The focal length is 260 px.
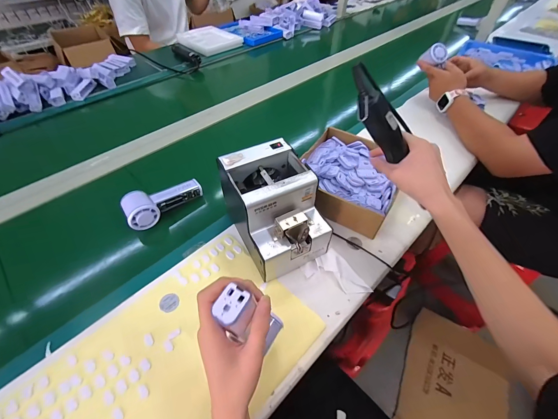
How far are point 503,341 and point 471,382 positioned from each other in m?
0.937

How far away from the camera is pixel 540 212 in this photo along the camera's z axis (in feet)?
2.250

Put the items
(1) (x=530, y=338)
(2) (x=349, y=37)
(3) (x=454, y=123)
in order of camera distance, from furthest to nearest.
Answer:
(2) (x=349, y=37), (3) (x=454, y=123), (1) (x=530, y=338)

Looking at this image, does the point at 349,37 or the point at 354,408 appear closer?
the point at 354,408

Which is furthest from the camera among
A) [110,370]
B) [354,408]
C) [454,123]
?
[454,123]

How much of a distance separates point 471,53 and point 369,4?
96.8cm

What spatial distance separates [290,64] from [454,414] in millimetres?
2000

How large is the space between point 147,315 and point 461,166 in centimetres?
76.5

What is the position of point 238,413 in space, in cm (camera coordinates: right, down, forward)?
(-4.0, 19.9, 25.9)

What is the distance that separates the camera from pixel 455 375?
3.376 feet

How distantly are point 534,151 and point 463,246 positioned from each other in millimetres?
408

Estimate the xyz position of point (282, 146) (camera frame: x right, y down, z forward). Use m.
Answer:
(0.006, -0.109, 0.452)

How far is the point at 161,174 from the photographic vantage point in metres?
0.699

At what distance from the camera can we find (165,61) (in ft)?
4.310

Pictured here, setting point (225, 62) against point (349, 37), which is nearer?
point (225, 62)

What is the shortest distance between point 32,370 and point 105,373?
0.330ft

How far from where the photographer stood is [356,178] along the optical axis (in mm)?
545

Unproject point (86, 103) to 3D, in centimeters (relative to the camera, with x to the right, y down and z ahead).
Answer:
(-66.3, -36.3, 88.7)

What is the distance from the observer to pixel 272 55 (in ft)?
5.611

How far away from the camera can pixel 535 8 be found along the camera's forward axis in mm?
1566

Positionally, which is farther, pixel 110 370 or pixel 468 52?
pixel 468 52

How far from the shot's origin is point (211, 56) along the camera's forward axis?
1.105 metres

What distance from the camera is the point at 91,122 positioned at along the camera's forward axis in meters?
0.922
